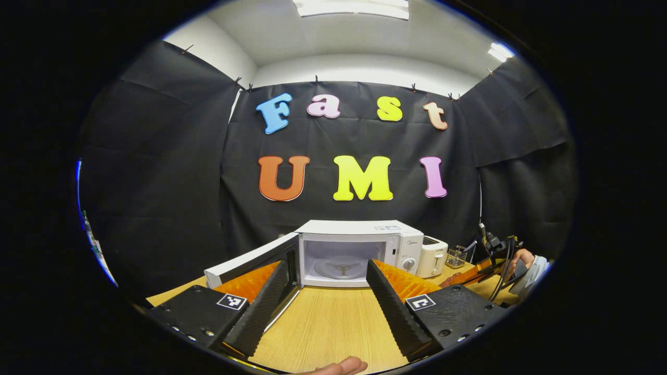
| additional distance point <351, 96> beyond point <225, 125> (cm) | 15 |
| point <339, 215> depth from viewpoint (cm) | 91 |
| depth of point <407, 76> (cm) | 105 |
